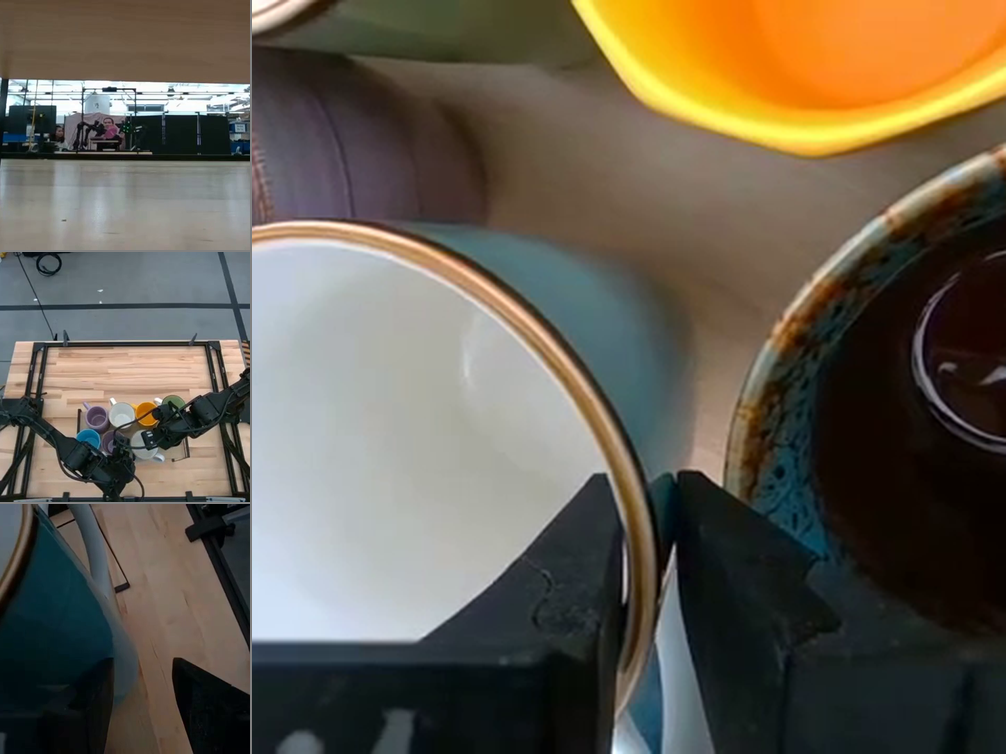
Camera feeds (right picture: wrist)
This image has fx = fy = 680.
**Question:** need to line the fingers up with the dark brown mug seen at (992,359), which way, left or right?
**Answer:** The dark brown mug seen at (992,359) lies to the gripper's right.

**Question:** fingertips to the orange mug seen at (824,61), full move in tool frame pls
**Answer:** The arm brings its fingertips to the orange mug seen at (824,61) by translating the gripper 5.1 centimetres right, 7.2 centimetres up and 9.9 centimetres forward.

**Question:** What is the depth gap between the gripper fingertips and the dark brown mug seen at (992,359), along the approach direction only?
**Answer:** Ignoring sideways offset, the dark brown mug seen at (992,359) is ahead of the fingertips along the gripper's pointing direction by 6.8 centimetres.

